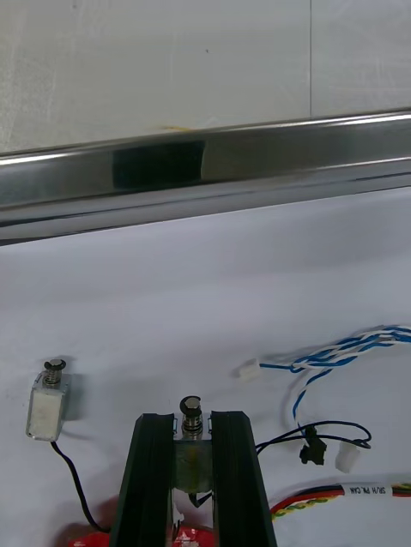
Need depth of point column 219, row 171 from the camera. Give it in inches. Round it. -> 3in
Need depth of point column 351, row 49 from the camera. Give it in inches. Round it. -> 4in
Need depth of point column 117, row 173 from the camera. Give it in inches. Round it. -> 3in
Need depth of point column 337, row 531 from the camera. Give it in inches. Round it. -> 7in
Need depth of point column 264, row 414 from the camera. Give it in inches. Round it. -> 6in
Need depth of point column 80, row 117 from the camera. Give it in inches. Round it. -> 4in
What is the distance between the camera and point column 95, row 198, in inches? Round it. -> 3in
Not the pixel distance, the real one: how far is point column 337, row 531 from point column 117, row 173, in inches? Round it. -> 8in
